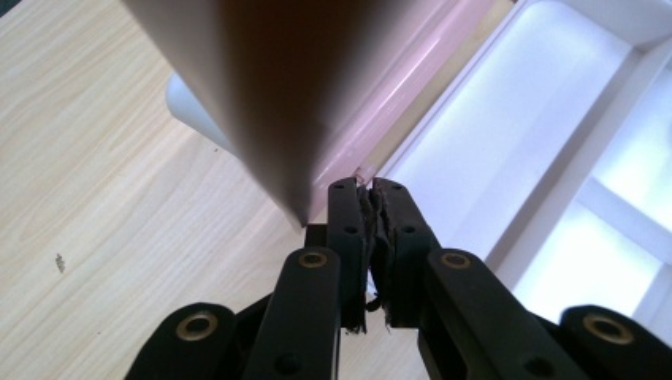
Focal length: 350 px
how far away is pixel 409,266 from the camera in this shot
80 millimetres.
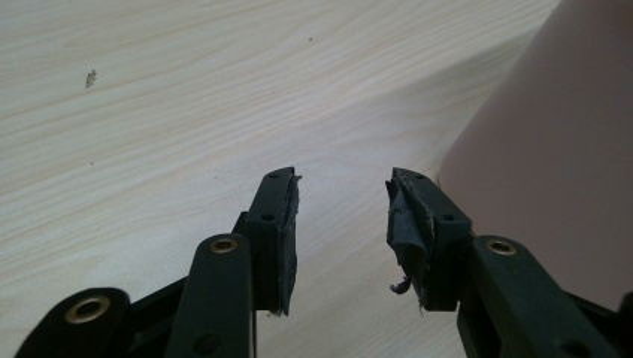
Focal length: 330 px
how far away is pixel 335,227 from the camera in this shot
178 millimetres.
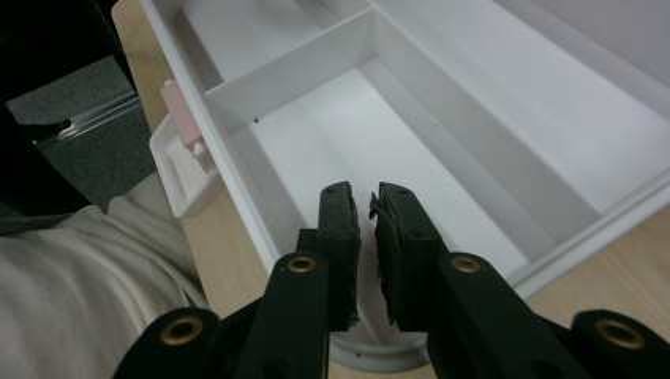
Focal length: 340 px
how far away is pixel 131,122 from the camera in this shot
1163 millimetres.
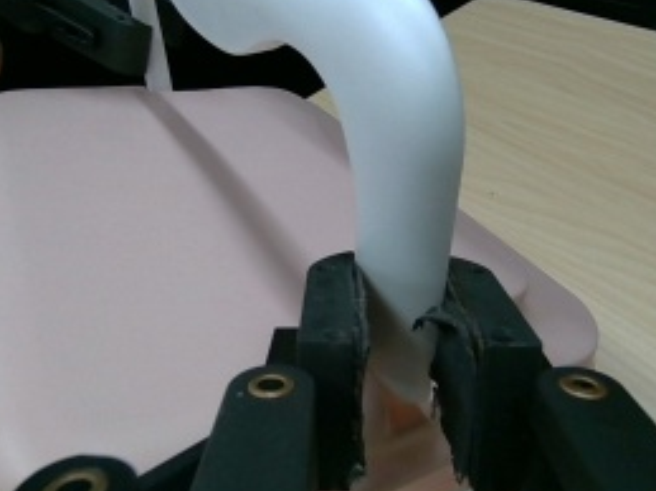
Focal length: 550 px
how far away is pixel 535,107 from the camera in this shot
471 millimetres.
